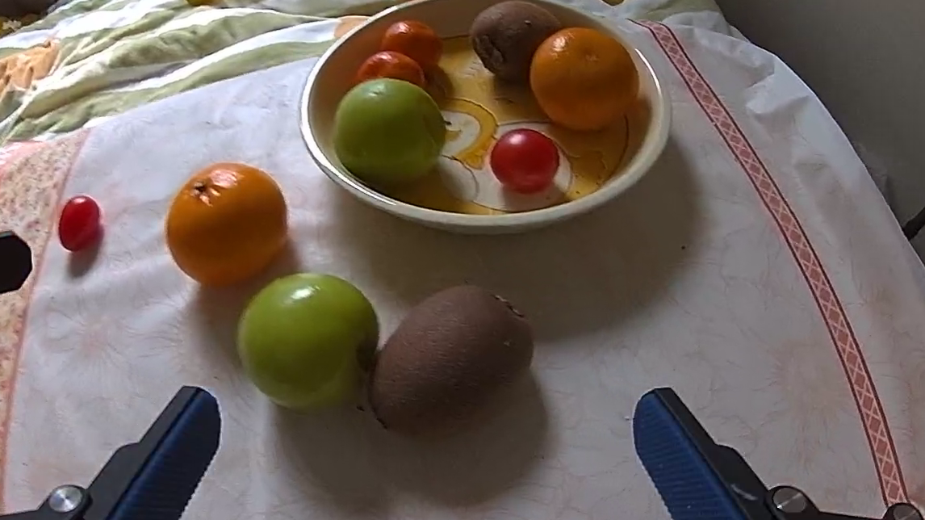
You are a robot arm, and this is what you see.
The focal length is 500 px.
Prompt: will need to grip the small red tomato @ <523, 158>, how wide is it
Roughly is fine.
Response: 3 centimeters

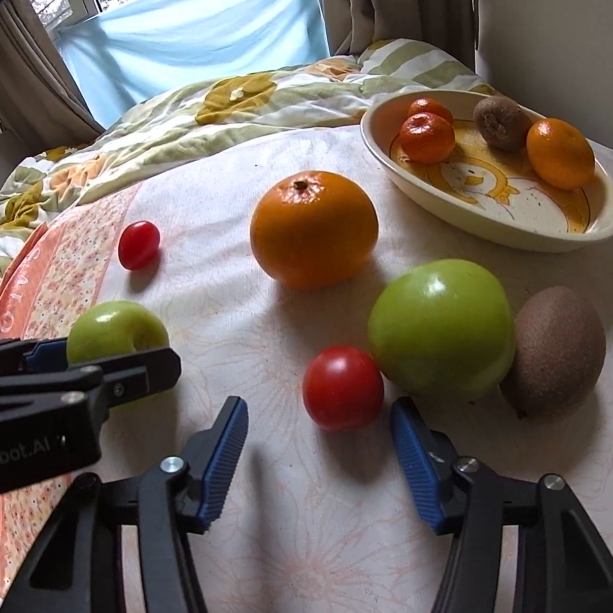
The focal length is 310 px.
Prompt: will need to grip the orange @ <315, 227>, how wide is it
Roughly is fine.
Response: 6 centimeters

